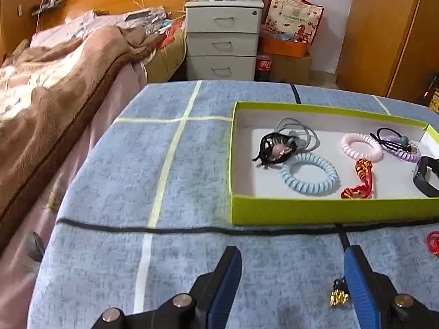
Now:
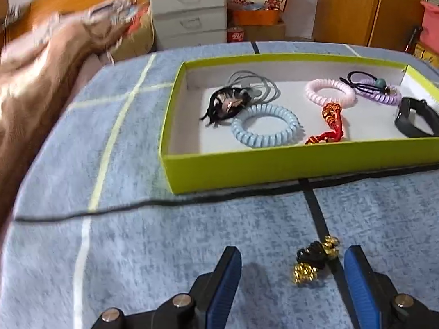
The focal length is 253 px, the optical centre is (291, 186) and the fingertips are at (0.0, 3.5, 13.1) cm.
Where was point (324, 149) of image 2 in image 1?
[358, 202]
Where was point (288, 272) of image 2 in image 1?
[326, 296]
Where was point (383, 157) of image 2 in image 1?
[402, 212]
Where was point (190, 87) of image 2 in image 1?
[240, 125]
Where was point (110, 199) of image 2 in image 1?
[170, 219]
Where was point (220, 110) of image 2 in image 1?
[270, 154]
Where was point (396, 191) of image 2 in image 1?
[409, 240]
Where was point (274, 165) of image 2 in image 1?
[317, 211]
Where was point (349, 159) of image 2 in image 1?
[376, 211]
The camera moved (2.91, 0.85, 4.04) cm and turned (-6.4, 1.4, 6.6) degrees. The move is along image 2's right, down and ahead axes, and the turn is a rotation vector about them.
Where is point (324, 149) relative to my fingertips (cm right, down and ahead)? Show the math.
Same point in image 1: (358, 202)
Lens distortion: too large to triangulate
Estimated depth ≈ 15.3 cm
Right of the camera = (x - centre x) · depth / focal length = (324 - 291) · 15.3 / 253 = 2.0 cm
Down from the camera = (y - centre y) · depth / focal length = (149 - 186) · 15.3 / 253 = -2.2 cm
From the fingertips = (right, down, depth) - fingertips = (2.0, -2.2, 15.3) - (0.0, 3.5, 13.1) = (2.0, -5.7, 2.2) cm
If I closed now, would that point be between the fingertips? no
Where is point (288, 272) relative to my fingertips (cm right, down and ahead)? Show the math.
Same point in image 1: (326, 296)
Lens distortion: too large to triangulate
Estimated depth ≈ 13.1 cm
Right of the camera ≈ -0.2 cm
Down from the camera ≈ 4.6 cm
From the fingertips = (right, down, depth) - fingertips = (-0.2, 4.6, 13.1) - (0.0, 3.5, 13.1) = (-0.2, 1.1, 0.0) cm
If I closed now, would that point be between the fingertips? maybe
